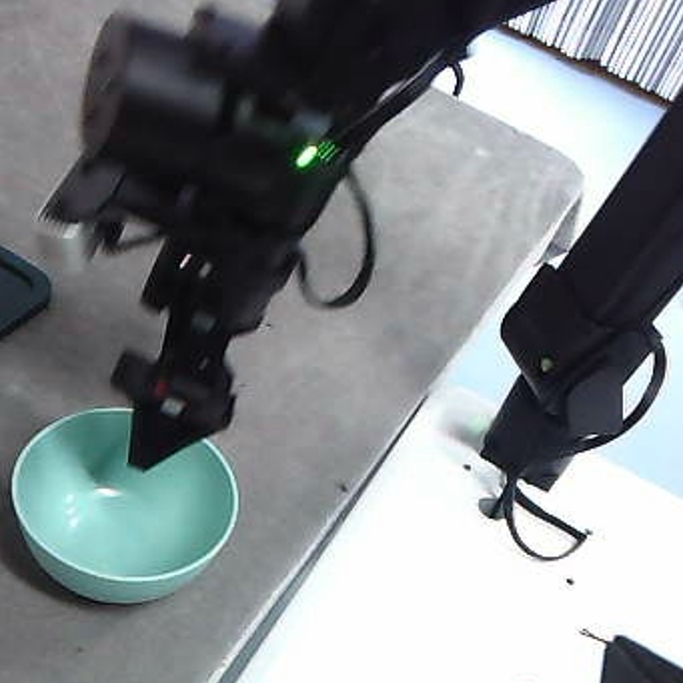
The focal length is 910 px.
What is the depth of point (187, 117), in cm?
36.5
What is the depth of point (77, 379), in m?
0.614
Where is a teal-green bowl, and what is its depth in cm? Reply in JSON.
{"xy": [123, 535], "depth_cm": 53.5}
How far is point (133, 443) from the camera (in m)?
0.506
